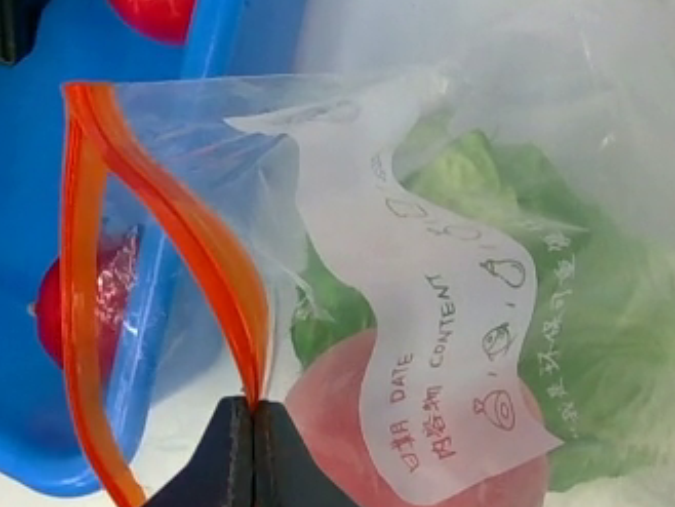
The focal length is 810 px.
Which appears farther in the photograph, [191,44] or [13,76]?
[13,76]

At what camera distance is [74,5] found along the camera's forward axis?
45.9 centimetres

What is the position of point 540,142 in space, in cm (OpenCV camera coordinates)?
(9.0, -4.9, 37.3)

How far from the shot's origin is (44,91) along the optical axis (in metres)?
0.468

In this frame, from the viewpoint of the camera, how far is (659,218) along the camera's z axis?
0.356m

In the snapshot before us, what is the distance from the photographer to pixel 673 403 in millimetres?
347

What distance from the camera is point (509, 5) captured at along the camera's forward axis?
0.379 meters

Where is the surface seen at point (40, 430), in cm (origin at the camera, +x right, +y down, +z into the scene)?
(-13.3, 7.8, 34.3)

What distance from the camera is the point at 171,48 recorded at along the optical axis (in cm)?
43.8

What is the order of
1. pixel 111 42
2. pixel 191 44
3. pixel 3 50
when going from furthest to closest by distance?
1. pixel 111 42
2. pixel 3 50
3. pixel 191 44

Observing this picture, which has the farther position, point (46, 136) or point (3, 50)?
point (46, 136)

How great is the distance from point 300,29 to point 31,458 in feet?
0.799

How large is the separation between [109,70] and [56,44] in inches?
1.67

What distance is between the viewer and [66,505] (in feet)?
1.521

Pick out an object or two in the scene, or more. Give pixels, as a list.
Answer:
- cabbage (624, 327)
- zip-top bag (522, 327)

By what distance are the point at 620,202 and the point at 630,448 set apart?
0.105 meters

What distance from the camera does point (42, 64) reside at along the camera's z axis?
0.468 metres

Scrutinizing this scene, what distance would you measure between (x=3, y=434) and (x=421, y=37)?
264mm
